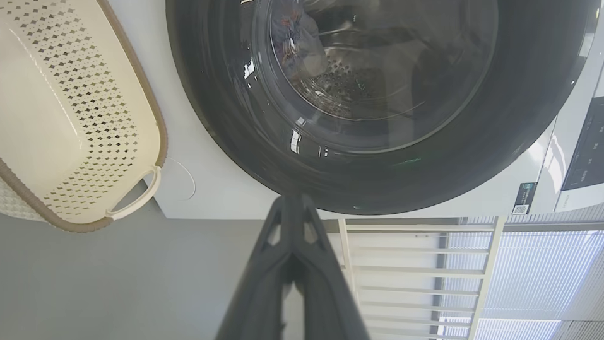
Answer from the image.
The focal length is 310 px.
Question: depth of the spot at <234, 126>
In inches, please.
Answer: 16.7 in from the camera.

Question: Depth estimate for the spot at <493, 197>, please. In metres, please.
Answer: Depth: 0.462 m.

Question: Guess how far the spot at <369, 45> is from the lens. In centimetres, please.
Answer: It's 40.4 cm away.

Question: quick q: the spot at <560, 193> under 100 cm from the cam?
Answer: Yes

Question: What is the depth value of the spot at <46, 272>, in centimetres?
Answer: 42.4 cm or so.

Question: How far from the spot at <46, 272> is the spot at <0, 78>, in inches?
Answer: Just about 10.5 in.

